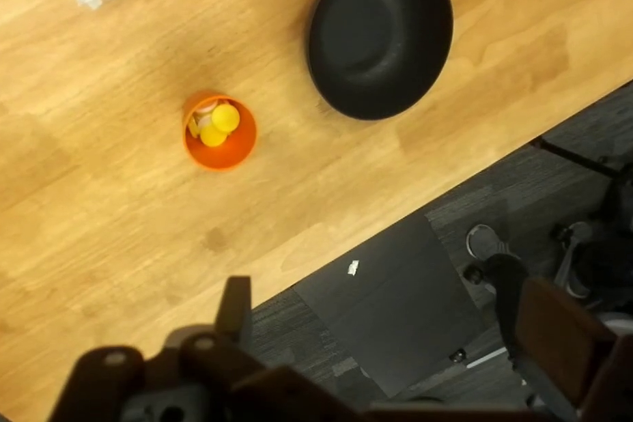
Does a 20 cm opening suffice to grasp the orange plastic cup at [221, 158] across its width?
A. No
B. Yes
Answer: B
